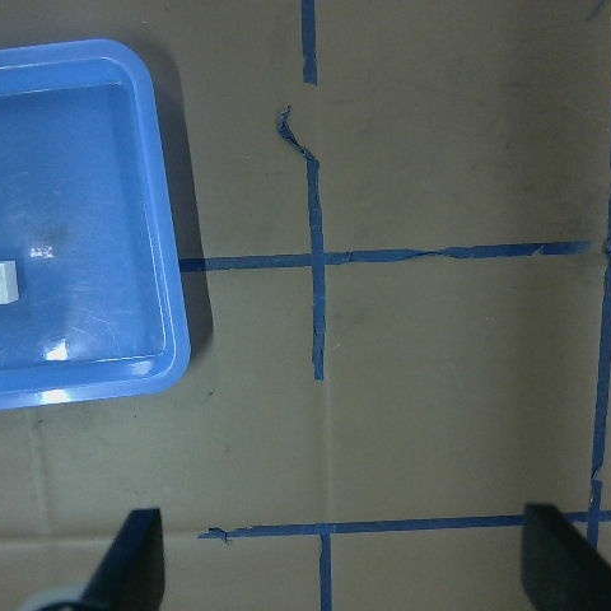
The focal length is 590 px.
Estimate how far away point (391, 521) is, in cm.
52.3
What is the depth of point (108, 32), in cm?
44.5
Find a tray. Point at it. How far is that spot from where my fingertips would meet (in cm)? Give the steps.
Where the fingertips would meet: at (338, 518), depth ~ 16.0 cm
Tray: at (12, 153), depth ~ 46.2 cm
Ahead = object depth - fingertip depth = 46.2 - 16.0 = 30.2 cm
Right of the fingertips ~ -23.3 cm
Down from the fingertips ~ -17.7 cm
Distance = sqrt(ahead**2 + right**2 + down**2) = sqrt(30.2**2 + (-23.3)**2 + (-17.7)**2) = 42.1 cm
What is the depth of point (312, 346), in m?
0.492
